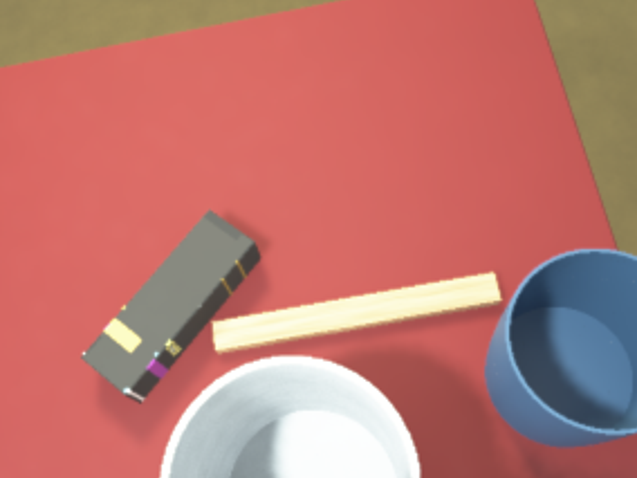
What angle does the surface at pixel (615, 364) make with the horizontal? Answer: 1°
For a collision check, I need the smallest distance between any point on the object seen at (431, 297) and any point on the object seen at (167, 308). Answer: 0.5 centimetres
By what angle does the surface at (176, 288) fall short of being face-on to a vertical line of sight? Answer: 0°
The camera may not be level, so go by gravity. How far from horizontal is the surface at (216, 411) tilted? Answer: 90°
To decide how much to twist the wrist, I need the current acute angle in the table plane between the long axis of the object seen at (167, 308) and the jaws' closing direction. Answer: 53°
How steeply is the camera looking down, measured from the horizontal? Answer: 66°
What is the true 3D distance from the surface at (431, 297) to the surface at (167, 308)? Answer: 14.9 centimetres
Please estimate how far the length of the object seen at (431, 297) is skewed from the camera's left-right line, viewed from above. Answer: 9°
